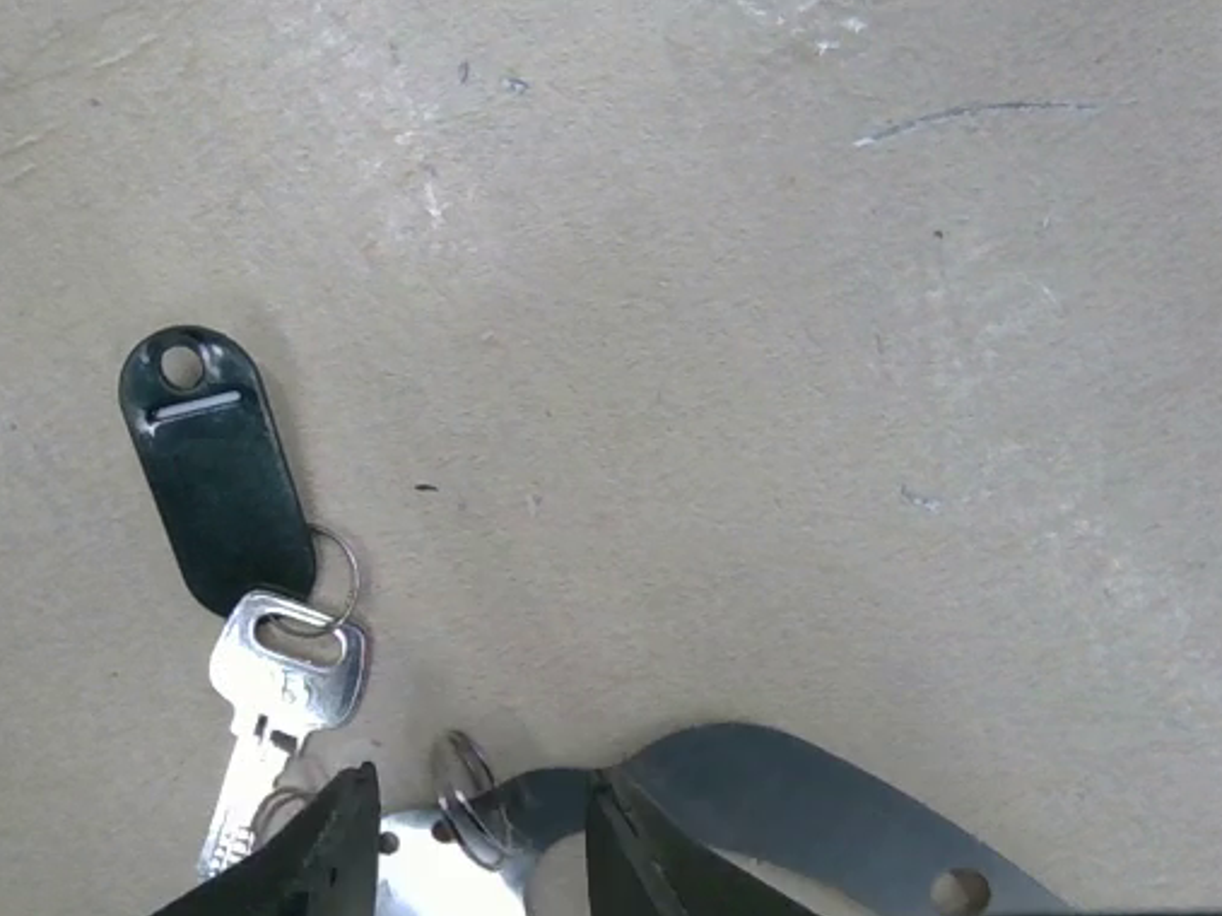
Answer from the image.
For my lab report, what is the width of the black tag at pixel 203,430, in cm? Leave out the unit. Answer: 2.1
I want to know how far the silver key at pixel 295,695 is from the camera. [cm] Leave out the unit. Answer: 17.2
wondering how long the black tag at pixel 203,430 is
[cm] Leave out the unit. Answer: 4.2
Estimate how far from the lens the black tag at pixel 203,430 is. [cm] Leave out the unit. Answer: 15.8
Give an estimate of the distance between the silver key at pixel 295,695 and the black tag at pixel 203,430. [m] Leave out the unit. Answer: 0.045
